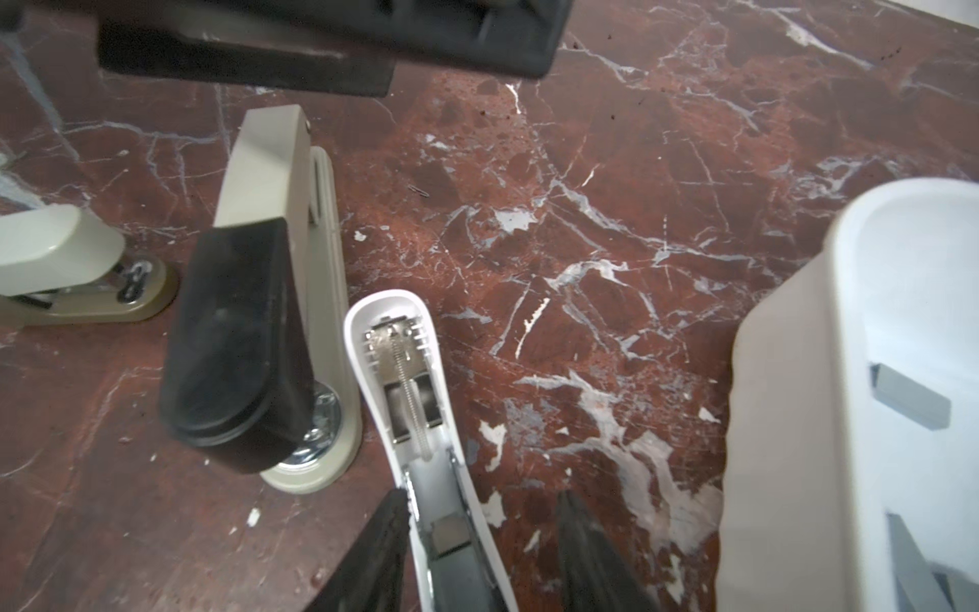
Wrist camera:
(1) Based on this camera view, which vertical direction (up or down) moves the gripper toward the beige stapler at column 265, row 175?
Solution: up
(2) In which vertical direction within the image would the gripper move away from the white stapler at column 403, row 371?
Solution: down
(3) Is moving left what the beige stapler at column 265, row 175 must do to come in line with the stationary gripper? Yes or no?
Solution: no
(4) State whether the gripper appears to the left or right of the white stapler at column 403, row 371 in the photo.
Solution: right
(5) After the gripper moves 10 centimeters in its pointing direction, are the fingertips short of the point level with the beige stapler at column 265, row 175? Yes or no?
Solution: no
